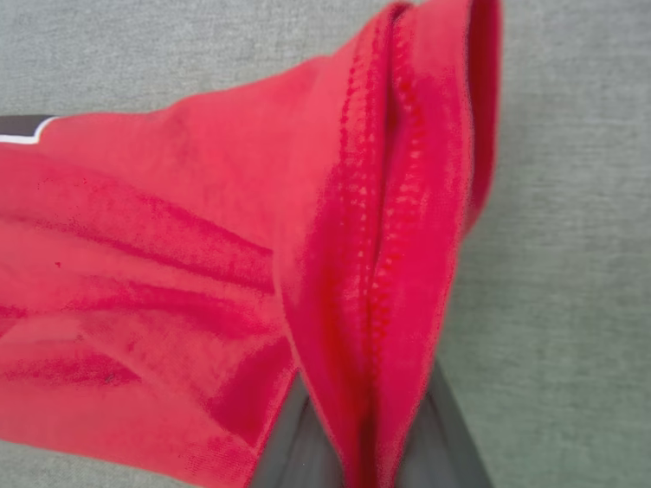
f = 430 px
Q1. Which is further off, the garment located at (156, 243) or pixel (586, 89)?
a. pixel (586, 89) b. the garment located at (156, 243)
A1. b

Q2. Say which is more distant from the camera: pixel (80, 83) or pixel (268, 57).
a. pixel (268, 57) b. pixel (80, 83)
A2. b

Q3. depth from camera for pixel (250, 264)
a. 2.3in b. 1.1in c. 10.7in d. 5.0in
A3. d

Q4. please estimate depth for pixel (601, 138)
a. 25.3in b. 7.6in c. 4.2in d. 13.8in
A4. c

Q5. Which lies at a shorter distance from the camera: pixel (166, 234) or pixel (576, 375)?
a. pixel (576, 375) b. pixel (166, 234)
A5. a

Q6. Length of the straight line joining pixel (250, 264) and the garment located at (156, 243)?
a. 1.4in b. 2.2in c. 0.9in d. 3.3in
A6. a

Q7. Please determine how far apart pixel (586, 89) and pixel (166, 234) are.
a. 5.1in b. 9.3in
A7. a

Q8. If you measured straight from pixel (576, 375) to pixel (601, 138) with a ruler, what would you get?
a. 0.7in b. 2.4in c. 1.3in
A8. b

